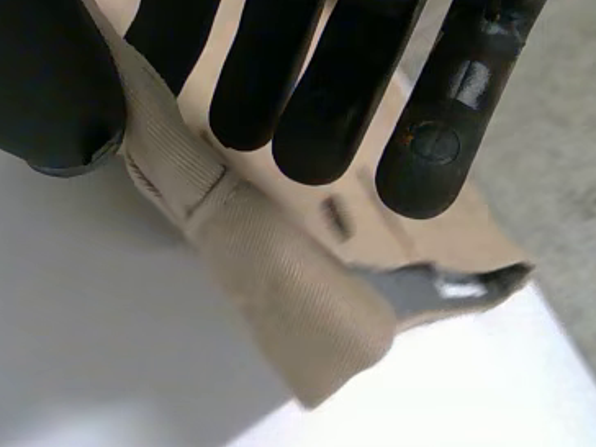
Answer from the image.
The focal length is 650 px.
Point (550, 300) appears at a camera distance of 566 millimeters.
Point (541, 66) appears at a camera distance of 553 millimeters.
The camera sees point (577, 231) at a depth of 551 millimeters.
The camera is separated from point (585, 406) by 500 millimeters.
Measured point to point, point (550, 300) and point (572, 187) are 95 millimeters apart.
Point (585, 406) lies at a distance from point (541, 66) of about 269 millimeters.
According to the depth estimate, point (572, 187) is 550 millimeters from the camera.
